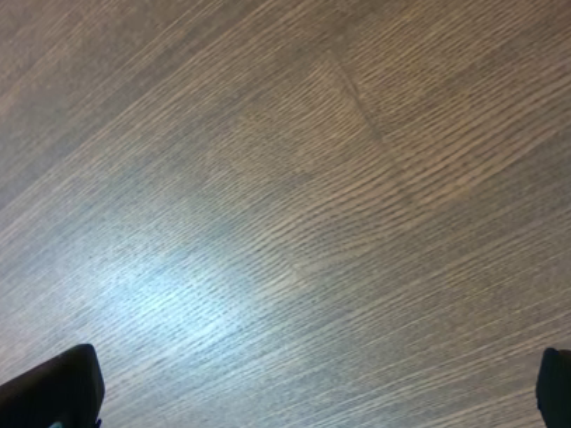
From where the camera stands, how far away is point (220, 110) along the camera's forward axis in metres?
0.266

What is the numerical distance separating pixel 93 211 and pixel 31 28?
0.430 ft

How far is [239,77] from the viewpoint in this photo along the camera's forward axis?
0.854ft

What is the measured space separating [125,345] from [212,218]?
4.05 inches

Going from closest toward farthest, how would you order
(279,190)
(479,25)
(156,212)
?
(479,25) → (279,190) → (156,212)

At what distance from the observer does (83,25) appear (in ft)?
0.983

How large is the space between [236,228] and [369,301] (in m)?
0.086

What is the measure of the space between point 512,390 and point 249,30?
0.235 m

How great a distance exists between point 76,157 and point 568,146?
11.30 inches

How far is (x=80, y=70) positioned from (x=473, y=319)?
27.9cm

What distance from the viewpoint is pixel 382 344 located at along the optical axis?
0.237 meters

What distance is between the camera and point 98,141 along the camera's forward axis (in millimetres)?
299

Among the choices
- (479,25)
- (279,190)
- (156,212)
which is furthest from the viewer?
(156,212)

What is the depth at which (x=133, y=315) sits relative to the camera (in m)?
0.295

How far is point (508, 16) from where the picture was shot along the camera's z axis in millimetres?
206

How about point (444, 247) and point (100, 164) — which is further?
point (100, 164)

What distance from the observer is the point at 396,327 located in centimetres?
23.4

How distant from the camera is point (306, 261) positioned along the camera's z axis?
0.250 metres

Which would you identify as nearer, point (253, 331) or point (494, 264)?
point (494, 264)

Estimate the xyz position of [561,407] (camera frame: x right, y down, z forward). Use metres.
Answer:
(0.053, 0.037, 0.083)

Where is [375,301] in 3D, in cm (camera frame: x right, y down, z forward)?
(4.7, 4.6, 23.7)

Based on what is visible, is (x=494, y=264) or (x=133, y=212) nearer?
(x=494, y=264)

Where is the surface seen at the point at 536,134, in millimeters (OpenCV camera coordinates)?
(119, -38, 204)
